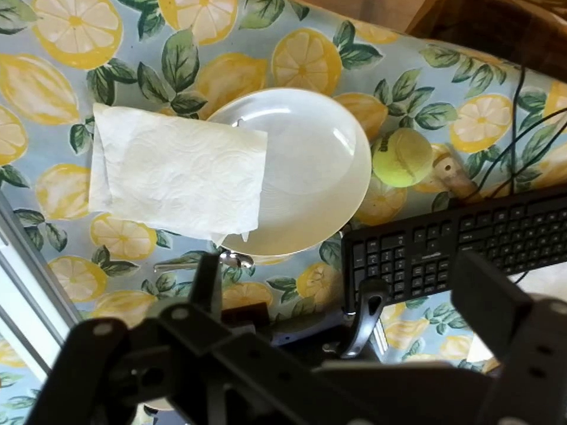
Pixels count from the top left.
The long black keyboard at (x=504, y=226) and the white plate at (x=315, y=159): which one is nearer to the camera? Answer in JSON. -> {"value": "white plate"}
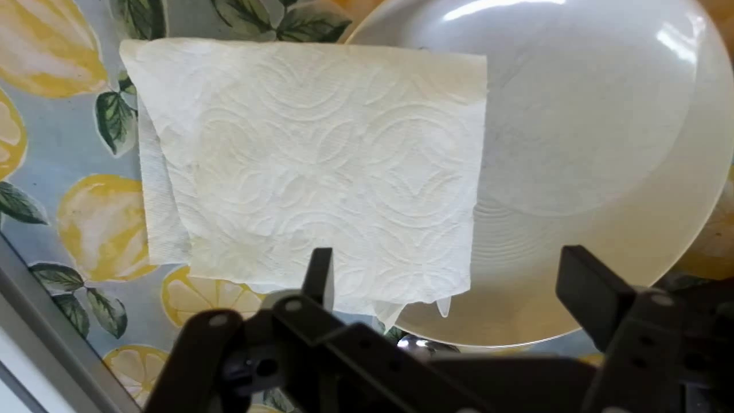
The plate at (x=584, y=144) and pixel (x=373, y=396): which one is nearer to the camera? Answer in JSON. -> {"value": "pixel (x=373, y=396)"}
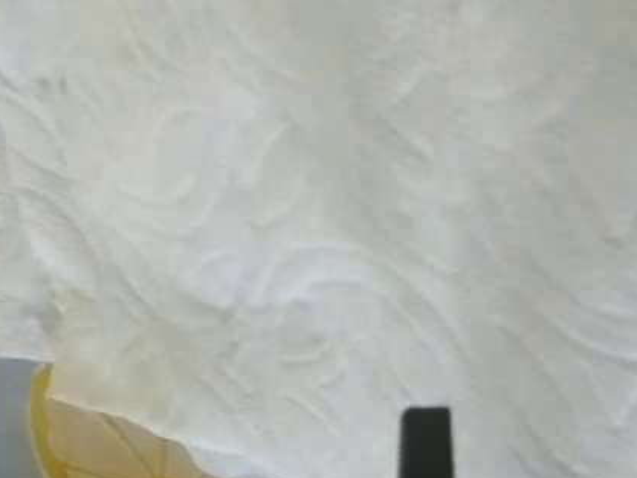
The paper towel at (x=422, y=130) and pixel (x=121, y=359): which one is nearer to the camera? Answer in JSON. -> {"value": "paper towel at (x=422, y=130)"}
